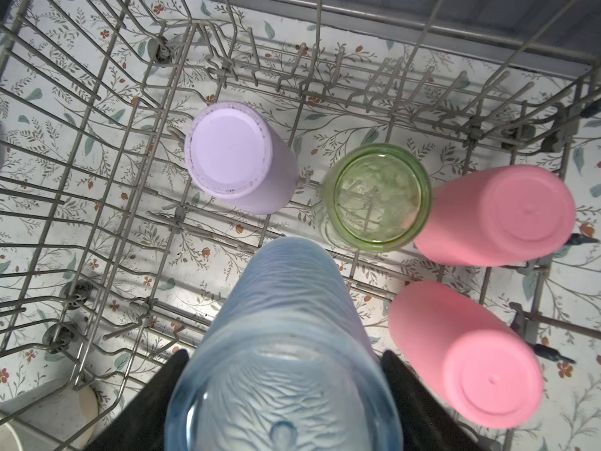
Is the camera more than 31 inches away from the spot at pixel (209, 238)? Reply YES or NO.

NO.

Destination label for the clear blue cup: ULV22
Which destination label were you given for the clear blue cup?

The destination label for the clear blue cup is ULV22.

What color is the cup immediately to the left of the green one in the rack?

Purple

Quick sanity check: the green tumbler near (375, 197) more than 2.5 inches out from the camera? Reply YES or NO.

YES.

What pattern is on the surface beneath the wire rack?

It has a floral pattern of leafy sprigs and small orange-red flowers on a white background.

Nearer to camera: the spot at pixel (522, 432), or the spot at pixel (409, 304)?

The spot at pixel (409, 304).

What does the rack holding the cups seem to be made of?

Metal wire, possibly coated

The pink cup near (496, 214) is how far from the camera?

Approximately 6.9 inches.

